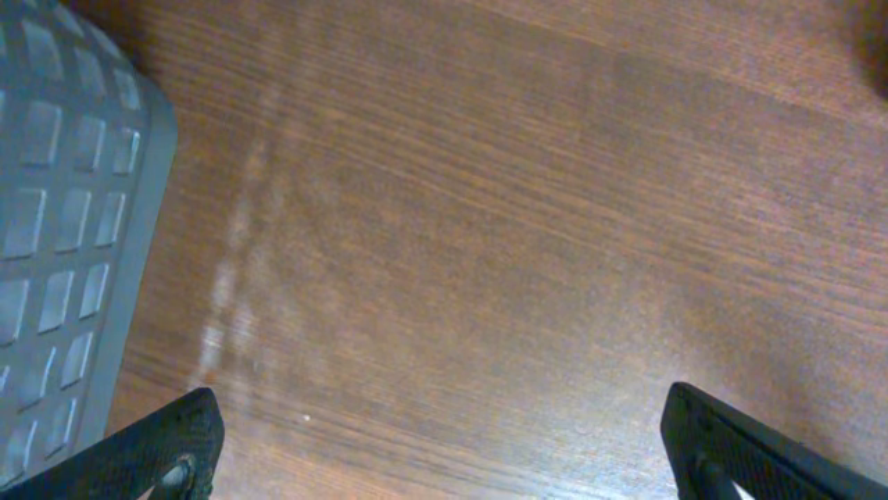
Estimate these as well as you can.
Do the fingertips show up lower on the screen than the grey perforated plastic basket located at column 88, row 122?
Yes.
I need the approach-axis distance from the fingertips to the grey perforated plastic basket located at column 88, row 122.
117 millimeters.
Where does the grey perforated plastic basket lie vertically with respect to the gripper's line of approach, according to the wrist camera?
Up 39 millimeters.
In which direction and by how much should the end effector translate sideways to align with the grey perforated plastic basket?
Left 147 millimeters.
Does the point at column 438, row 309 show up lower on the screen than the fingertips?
No.
